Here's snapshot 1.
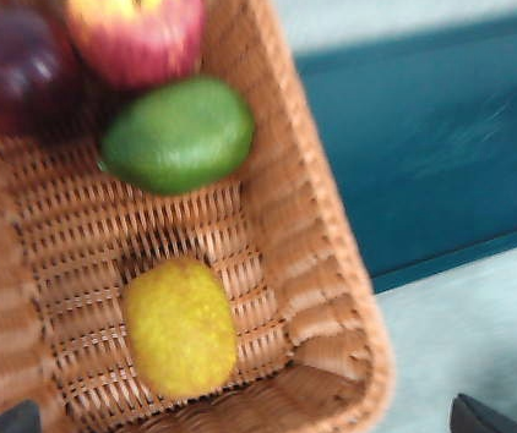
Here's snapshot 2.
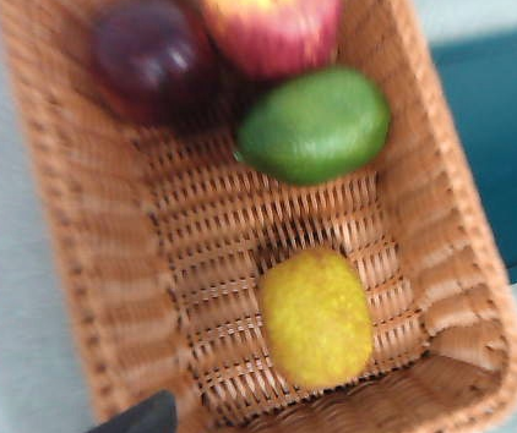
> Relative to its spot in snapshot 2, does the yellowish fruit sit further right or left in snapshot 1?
left
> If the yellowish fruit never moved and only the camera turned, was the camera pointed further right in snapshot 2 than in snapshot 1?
no
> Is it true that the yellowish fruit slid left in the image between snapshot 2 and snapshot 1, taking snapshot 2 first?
yes
